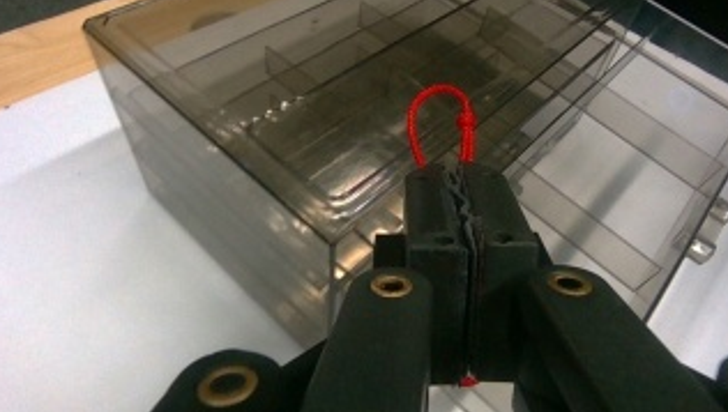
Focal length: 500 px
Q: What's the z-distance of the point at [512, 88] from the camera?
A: ~18.5 centimetres
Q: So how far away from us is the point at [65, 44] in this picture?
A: ~35.9 centimetres
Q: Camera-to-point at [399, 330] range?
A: ~6.4 centimetres
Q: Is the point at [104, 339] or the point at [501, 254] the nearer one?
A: the point at [501, 254]
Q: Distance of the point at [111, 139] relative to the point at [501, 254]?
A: ~26.7 centimetres
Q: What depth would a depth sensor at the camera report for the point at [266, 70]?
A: ~26.8 centimetres
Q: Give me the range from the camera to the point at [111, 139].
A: ~28.7 centimetres
